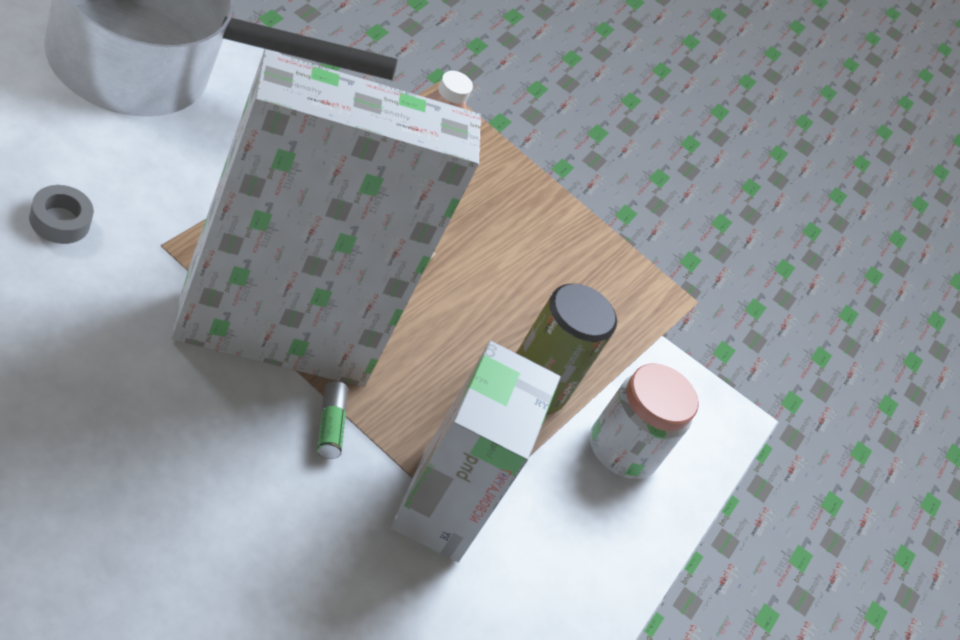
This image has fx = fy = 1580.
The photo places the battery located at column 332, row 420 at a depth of 137 cm.
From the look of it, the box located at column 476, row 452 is 125 cm from the camera.
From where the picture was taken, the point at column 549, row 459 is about 146 cm away.
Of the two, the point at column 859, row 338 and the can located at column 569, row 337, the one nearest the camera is the can located at column 569, row 337.
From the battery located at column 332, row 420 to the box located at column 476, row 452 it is 18 cm.
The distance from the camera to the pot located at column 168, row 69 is 150 cm.
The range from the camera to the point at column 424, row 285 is 154 cm.
